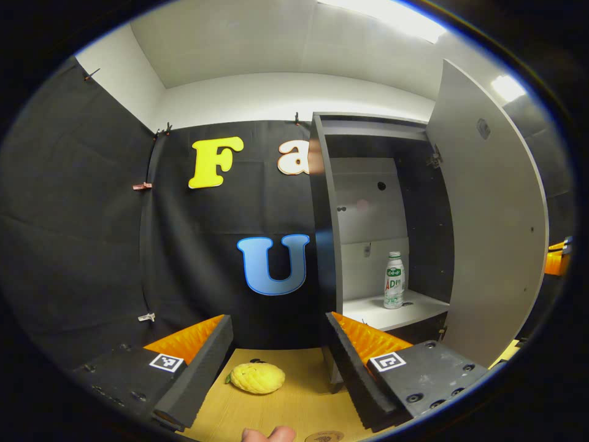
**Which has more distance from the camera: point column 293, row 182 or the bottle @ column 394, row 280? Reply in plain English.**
In this photo, of the bottle @ column 394, row 280 and point column 293, row 182, the more distant one is point column 293, row 182.

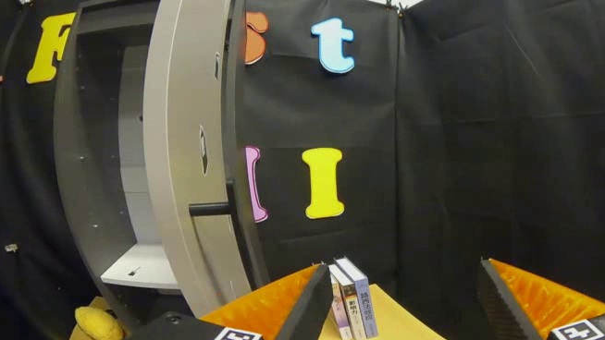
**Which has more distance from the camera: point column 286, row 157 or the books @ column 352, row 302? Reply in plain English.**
In this photo, of the books @ column 352, row 302 and point column 286, row 157, the more distant one is point column 286, row 157.

